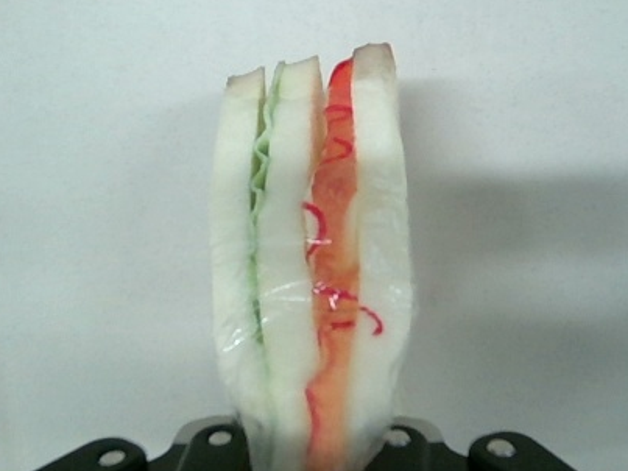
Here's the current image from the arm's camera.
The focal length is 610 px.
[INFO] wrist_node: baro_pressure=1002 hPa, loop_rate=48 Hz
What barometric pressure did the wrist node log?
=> The wrist node logged a barometric pressure of 1002 hPa.
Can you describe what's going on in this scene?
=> A wrapped sandwich made with white bread stands upright against a plain, pale grey background. It has a green leafy layer and an orange-red filling with thin red strands. Black gripper parts with round metal fasteners show at the bottom edge, on either side of it.
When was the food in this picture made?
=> The photo can't tell.
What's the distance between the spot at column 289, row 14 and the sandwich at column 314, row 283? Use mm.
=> 132
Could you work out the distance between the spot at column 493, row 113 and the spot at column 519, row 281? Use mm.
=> 66
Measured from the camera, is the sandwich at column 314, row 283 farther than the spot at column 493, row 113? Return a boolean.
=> false
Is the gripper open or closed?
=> Partly open, around the sandwich.
